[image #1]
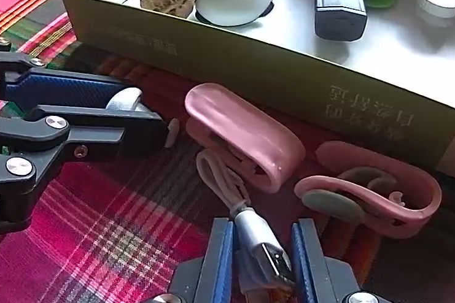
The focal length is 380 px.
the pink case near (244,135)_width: 2 centimeters
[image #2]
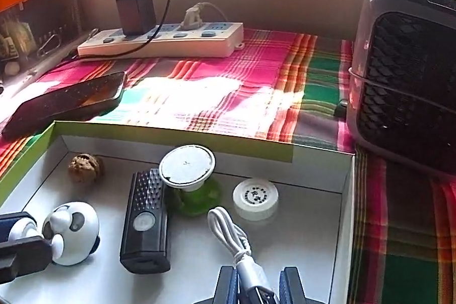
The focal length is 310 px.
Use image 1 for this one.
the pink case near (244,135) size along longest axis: 5 centimeters
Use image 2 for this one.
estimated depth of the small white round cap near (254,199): 18 centimeters
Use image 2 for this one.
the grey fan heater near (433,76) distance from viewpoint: 16 centimeters
